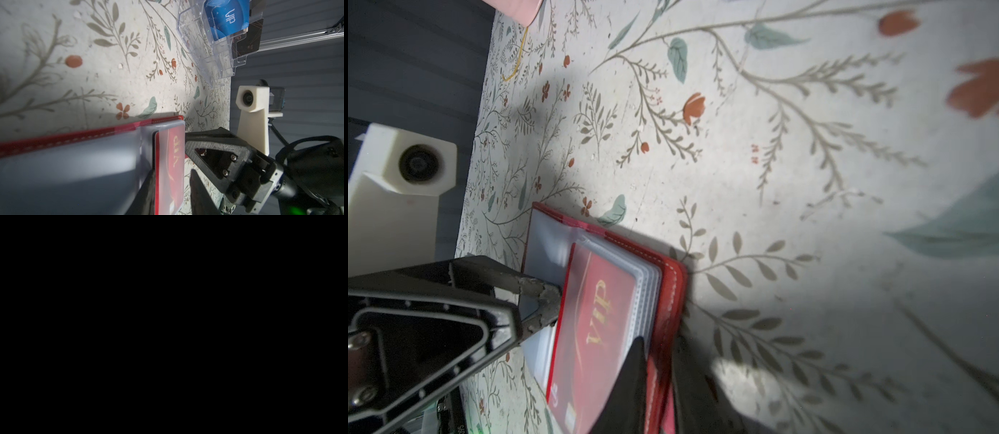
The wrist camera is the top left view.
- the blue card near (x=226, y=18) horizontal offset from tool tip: 80 mm to the right
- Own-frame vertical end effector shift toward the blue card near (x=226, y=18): Up
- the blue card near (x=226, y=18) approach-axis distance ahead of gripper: 153 mm
